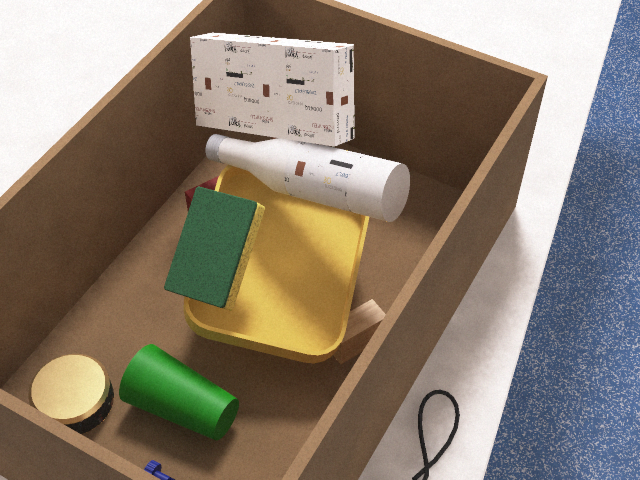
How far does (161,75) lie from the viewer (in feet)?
3.541

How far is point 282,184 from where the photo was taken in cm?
99.1

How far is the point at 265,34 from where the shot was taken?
120.0 centimetres

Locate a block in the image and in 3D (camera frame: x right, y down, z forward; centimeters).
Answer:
(359, 330), at (4.3, 9.8, 103.4)

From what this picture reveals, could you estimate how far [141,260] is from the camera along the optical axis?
45.24 inches

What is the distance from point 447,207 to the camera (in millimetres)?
1201

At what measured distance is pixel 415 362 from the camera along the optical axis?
100.5 centimetres

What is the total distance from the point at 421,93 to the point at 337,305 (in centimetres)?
28.3

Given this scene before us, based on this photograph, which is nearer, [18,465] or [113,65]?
[18,465]

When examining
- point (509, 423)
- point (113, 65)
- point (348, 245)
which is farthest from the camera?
point (509, 423)

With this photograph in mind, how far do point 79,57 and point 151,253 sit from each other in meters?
0.390

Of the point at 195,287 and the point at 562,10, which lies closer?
the point at 195,287

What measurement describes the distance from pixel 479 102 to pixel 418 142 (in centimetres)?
12.2

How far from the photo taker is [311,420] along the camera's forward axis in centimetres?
101.6

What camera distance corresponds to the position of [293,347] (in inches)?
38.75

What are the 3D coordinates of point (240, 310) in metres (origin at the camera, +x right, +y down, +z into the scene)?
(-0.085, 0.076, 1.020)

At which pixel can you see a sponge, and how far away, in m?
[214,247], 0.960 m

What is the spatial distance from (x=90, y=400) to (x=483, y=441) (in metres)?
0.414

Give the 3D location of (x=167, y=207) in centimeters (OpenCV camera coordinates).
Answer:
(-19.3, -4.1, 120.1)
